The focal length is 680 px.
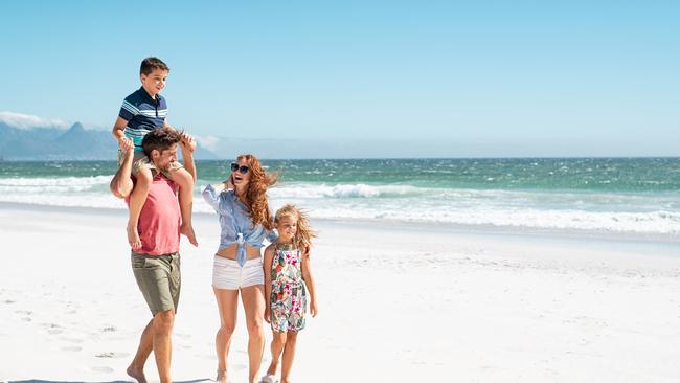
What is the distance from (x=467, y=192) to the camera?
102 ft

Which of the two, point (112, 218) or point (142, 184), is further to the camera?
point (112, 218)

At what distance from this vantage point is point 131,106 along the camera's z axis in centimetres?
395

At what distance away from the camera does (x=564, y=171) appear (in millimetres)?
54219

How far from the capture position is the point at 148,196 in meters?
3.68

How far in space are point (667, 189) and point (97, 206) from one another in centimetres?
2608

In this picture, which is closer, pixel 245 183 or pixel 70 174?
pixel 245 183

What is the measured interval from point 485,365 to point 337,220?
40.7 ft

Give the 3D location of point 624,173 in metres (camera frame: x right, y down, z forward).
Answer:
(20.99, -1.35, 50.09)

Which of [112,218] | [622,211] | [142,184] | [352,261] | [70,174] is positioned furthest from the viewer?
[70,174]

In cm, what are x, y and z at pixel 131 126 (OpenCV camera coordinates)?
(-123, -39, 401)

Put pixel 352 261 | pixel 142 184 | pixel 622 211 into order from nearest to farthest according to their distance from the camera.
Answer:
pixel 142 184 → pixel 352 261 → pixel 622 211

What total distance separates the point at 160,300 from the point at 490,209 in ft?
59.7

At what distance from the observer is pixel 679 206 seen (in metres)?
23.2

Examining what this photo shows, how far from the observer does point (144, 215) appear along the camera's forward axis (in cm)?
366

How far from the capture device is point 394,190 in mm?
32312

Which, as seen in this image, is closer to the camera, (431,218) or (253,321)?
(253,321)

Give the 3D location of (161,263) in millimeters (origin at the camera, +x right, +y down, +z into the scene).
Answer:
(-968, 389, 3680)

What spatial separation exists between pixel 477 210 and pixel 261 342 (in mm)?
17185

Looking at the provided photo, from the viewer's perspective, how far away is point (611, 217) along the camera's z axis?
17844mm

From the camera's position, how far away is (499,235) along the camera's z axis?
13570 millimetres

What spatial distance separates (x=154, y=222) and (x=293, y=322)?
101 centimetres

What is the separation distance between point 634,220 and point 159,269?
1601cm
